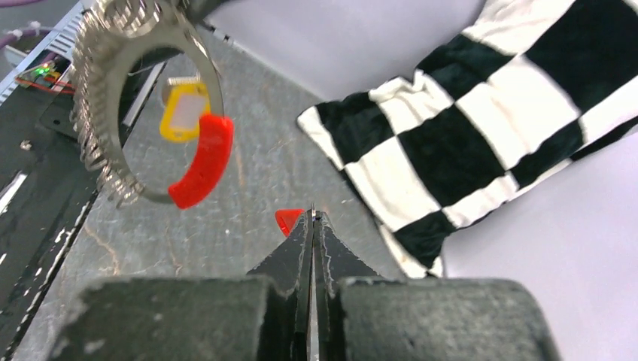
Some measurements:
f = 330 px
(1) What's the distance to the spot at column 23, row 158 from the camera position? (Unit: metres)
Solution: 0.335 m
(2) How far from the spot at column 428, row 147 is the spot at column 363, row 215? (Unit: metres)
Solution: 0.182 m
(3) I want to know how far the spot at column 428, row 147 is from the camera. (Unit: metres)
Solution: 0.582 m
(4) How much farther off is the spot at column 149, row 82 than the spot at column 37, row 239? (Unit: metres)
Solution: 0.158 m
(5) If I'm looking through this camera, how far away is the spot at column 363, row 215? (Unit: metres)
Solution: 0.655 m
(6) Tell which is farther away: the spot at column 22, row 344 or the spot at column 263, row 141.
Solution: The spot at column 263, row 141
